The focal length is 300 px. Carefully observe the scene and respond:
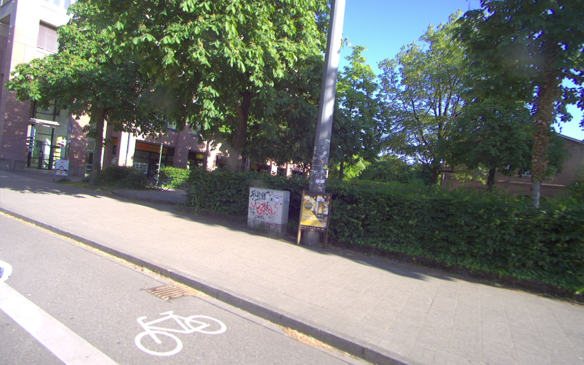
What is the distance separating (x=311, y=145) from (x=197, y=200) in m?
4.24

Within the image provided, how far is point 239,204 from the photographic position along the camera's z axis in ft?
30.3

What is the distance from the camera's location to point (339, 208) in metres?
7.60

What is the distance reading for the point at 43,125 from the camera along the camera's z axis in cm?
2466

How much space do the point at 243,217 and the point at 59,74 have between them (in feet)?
37.5

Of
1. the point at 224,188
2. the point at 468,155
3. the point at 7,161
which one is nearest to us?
the point at 224,188

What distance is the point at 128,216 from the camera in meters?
8.47

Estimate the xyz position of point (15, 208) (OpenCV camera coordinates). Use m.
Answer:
(-7.51, 0.47, 8.10)

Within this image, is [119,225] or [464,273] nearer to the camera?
[464,273]

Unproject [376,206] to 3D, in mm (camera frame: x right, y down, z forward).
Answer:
(1974, 367, 7116)

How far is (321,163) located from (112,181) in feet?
49.6

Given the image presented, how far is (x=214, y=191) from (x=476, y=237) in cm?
732

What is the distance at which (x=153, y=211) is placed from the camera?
995 centimetres

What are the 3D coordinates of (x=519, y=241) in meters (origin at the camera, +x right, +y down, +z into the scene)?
(4.28, 0.93, 5.66)

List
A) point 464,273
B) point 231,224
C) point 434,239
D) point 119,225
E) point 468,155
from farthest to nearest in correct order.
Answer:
point 468,155 > point 231,224 > point 119,225 > point 434,239 > point 464,273

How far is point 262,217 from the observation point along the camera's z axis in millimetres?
8099

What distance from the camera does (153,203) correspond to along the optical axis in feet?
39.4

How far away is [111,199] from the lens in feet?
39.3

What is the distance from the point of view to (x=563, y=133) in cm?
643

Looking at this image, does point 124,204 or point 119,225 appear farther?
point 124,204

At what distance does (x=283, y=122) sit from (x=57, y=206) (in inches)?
356

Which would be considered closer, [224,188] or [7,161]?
[224,188]

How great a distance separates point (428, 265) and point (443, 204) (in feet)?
4.35
